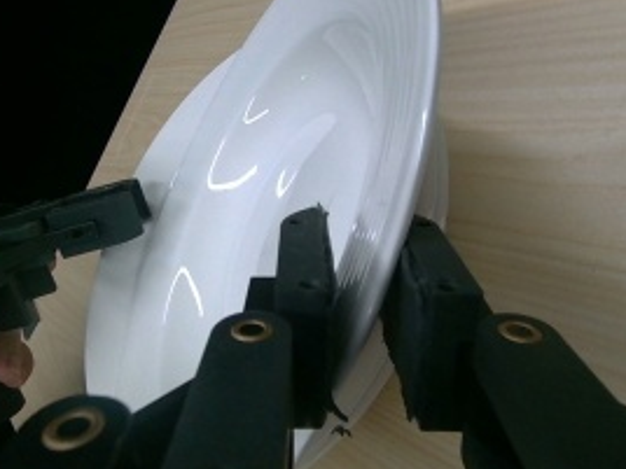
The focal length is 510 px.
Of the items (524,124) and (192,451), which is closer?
(192,451)

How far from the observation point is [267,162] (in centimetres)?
23.3

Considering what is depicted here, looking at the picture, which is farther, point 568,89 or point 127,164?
point 127,164

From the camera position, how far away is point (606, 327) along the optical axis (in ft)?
0.491

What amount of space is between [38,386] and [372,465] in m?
0.312

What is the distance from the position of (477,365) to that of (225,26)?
381 mm

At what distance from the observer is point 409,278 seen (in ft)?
0.256

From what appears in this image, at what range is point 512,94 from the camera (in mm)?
198

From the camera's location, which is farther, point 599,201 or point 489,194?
point 489,194

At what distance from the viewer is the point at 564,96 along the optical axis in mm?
183

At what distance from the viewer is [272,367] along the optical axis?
64 mm

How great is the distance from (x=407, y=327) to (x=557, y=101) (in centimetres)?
14.5

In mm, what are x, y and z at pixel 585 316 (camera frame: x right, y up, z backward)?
(82, -25, -155)

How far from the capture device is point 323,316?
0.248ft

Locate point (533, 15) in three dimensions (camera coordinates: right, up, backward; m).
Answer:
(0.090, 0.090, -0.204)

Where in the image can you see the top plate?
(307,113)

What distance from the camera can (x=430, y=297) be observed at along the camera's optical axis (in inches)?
2.79

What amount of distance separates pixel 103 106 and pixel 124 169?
16.8 cm
